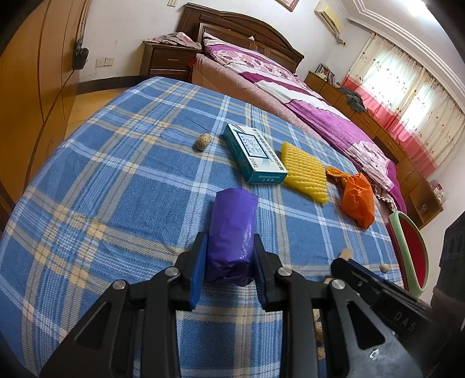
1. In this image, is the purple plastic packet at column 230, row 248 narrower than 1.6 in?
yes
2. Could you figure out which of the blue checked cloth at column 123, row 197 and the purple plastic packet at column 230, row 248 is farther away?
blue checked cloth
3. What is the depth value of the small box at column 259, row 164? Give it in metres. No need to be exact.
0.18
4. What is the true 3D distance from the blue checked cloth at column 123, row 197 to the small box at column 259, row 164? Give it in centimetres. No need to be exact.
13
